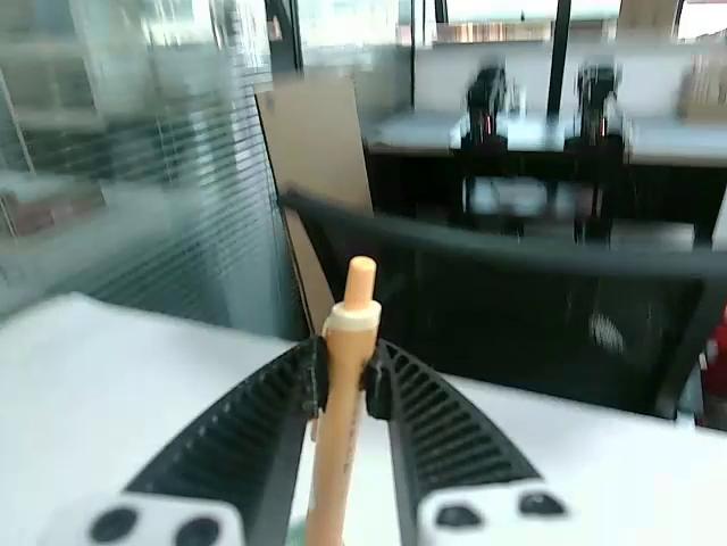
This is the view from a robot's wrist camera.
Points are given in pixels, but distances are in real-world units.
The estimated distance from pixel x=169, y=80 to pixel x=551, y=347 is 0.799 meters.
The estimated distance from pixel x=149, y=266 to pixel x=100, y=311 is 0.259 meters.
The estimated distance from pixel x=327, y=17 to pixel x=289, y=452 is 1.469 meters.
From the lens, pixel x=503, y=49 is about 1.921 meters away.
